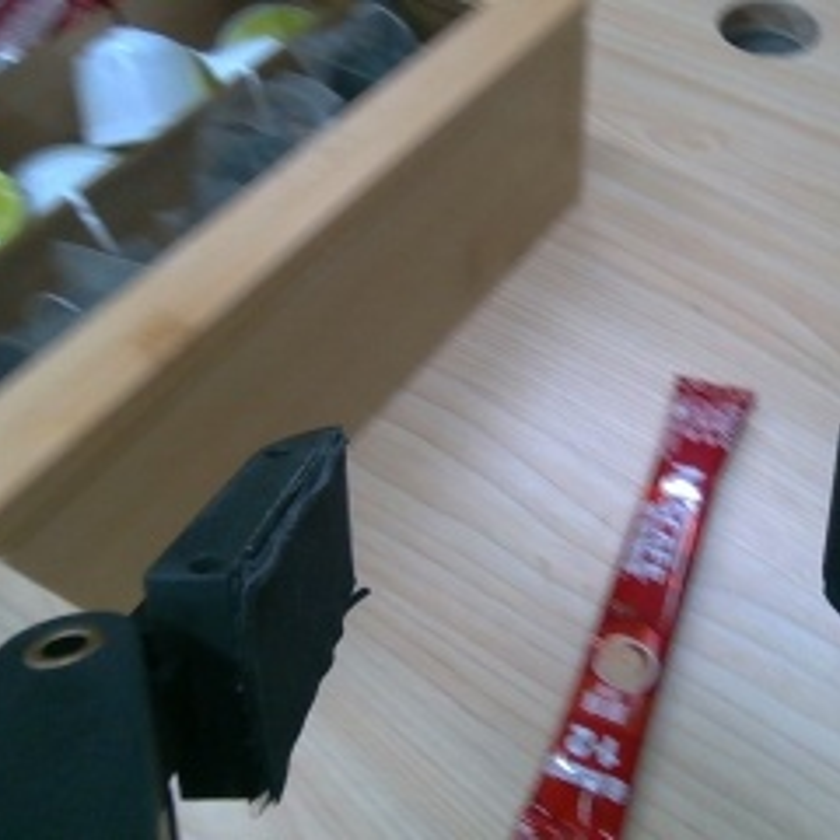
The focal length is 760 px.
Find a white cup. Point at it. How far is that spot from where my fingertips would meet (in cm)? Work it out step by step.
Where the fingertips would meet: at (583, 478), depth ≈ 11.2 cm
White cup: at (141, 78), depth ≈ 25.2 cm
Ahead = object depth - fingertip depth = 25.2 - 11.2 = 14.0 cm
Right of the fingertips ≈ -13.6 cm
Down from the fingertips ≈ -12.3 cm
Total distance = sqrt(ahead^2 + right^2 + down^2) = sqrt(14.0^2 + (-13.6)^2 + (-12.3)^2) = 23.1 cm
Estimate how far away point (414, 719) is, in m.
0.210
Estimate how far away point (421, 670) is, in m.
0.217
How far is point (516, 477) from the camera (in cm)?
24.8
